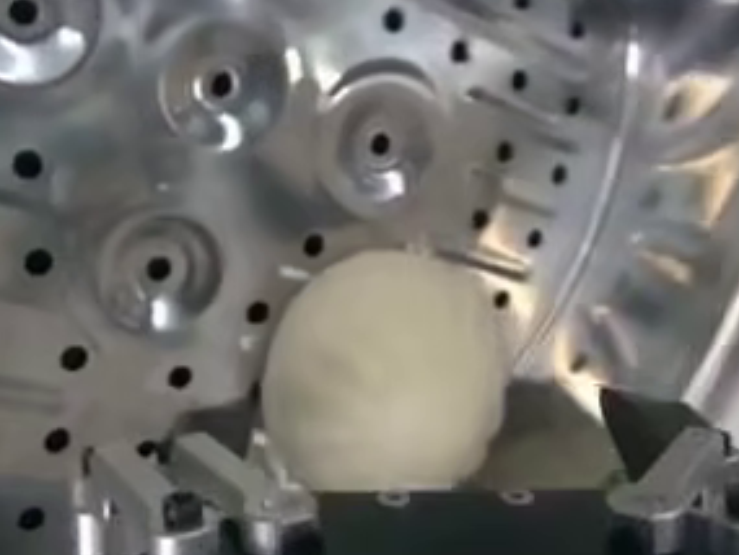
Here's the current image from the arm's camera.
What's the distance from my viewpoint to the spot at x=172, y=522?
15.2 cm.
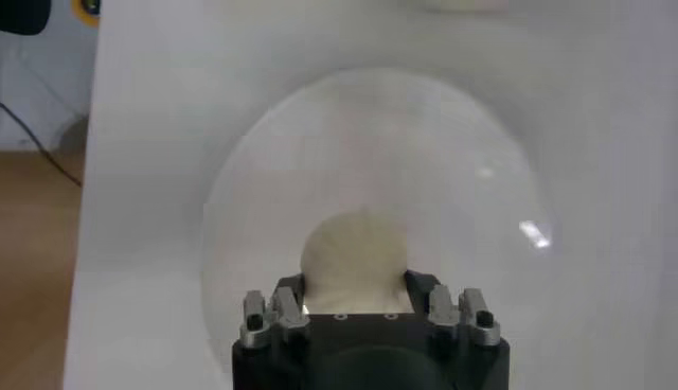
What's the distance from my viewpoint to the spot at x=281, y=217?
27.8 cm.
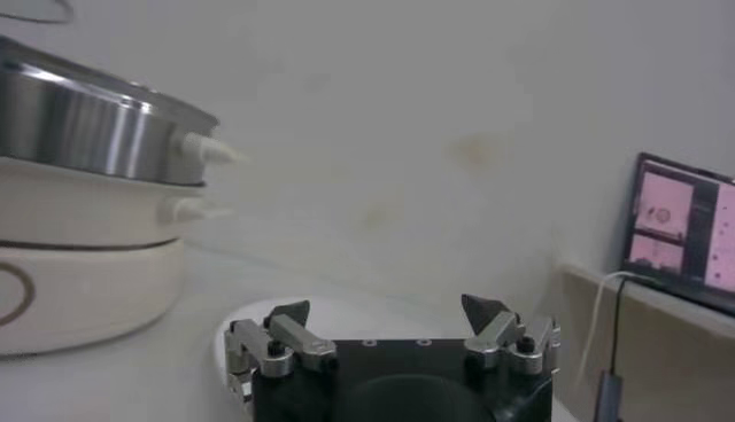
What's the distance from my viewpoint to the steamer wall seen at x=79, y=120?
26.6 cm.
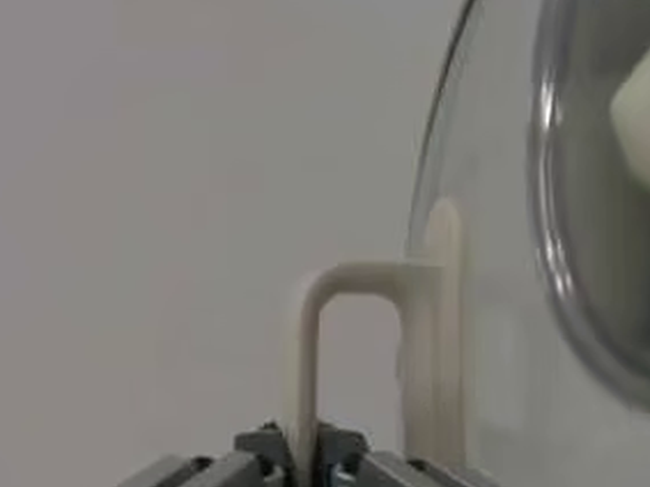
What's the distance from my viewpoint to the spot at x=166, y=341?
55.2 cm.
